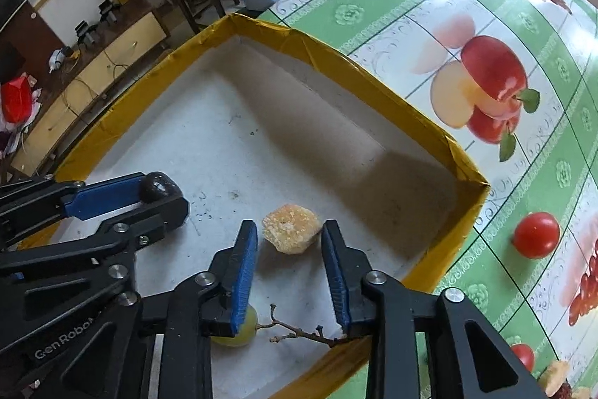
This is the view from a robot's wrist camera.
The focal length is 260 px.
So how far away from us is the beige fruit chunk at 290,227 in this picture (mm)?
Somewhere near 116mm.

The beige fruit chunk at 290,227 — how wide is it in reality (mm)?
Probably around 23mm.

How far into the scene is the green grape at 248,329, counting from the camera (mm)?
102mm, roughly.

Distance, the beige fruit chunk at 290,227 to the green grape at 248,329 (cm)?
Estimated: 5.3cm.

